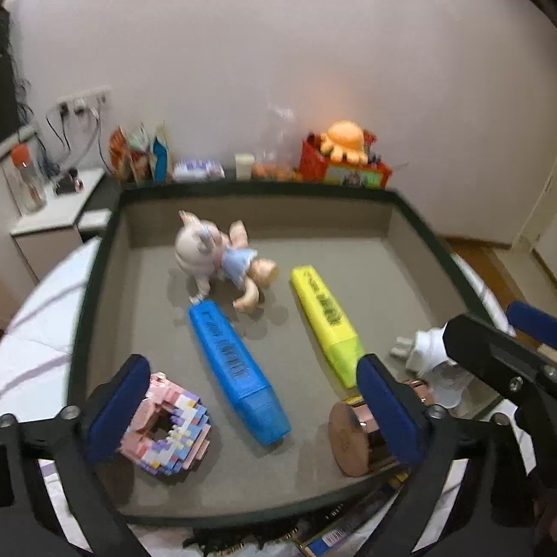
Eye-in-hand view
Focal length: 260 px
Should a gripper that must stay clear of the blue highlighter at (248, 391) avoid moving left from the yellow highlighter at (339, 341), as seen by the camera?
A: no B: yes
B
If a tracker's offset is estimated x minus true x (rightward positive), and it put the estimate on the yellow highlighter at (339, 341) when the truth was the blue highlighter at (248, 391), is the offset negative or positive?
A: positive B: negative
A
